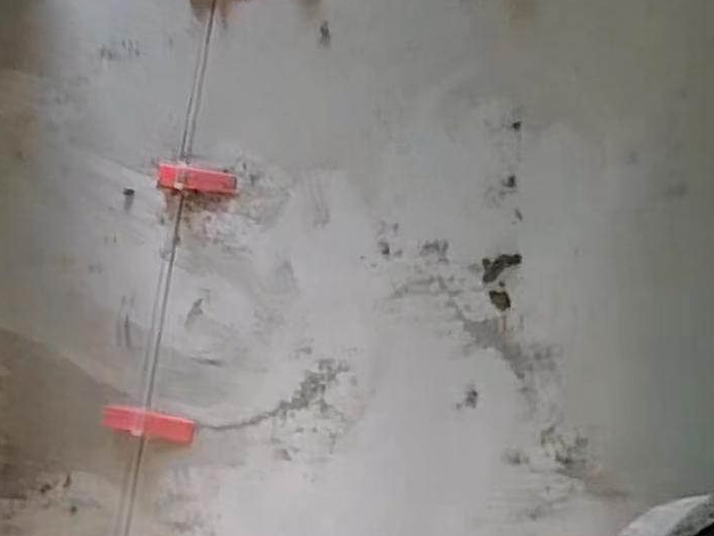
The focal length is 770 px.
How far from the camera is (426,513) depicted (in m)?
0.754

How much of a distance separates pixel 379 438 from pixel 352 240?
206 millimetres

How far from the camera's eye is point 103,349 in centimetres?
80.1

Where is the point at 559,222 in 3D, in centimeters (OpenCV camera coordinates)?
(20.6, -4.6, 78.3)

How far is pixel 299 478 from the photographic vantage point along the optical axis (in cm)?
76.5

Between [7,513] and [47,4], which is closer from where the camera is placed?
[7,513]

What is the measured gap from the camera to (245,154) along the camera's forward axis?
826 millimetres

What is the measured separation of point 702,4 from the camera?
2.581ft

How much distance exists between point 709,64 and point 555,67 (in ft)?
0.501

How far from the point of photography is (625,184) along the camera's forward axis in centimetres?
79.1

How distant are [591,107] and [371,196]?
242 mm

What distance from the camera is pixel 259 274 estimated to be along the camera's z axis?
805 mm

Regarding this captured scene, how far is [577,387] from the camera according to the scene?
2.488ft

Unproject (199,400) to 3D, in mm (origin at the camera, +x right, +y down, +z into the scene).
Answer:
(-164, 138, 786)

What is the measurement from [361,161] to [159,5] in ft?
0.941

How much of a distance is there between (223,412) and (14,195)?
0.334 metres

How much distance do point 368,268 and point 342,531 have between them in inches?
10.57

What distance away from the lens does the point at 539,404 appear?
75.9cm

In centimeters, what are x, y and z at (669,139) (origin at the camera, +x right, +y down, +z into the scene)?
(32.0, -13.1, 79.2)

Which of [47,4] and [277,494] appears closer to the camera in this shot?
[277,494]
